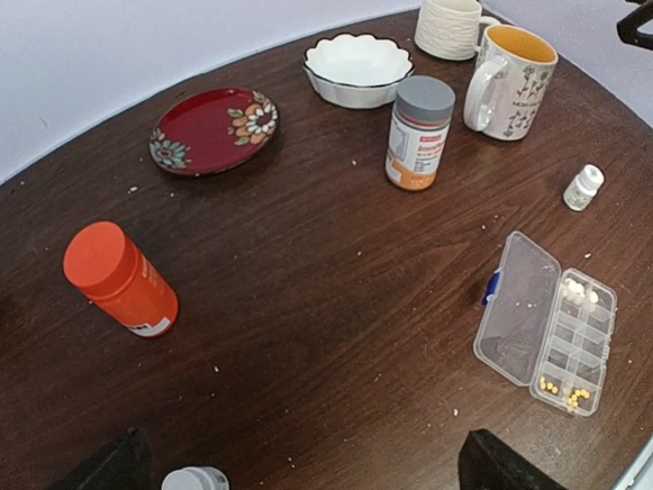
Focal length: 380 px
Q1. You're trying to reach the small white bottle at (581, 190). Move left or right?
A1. right

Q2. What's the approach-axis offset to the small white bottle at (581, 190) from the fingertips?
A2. 10.6 inches

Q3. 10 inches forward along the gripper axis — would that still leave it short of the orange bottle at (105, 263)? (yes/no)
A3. no

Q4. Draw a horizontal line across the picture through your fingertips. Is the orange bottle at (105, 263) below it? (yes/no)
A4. no

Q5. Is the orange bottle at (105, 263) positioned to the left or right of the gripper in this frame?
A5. left

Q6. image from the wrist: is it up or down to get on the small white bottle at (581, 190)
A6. up

